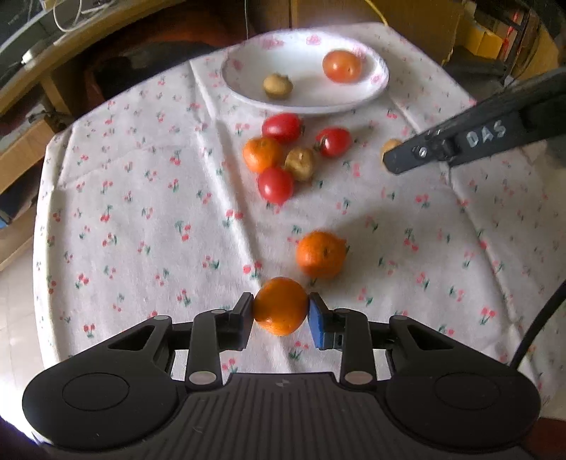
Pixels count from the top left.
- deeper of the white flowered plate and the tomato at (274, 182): white flowered plate
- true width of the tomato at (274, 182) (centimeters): 2.9
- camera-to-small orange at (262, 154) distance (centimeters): 20.1
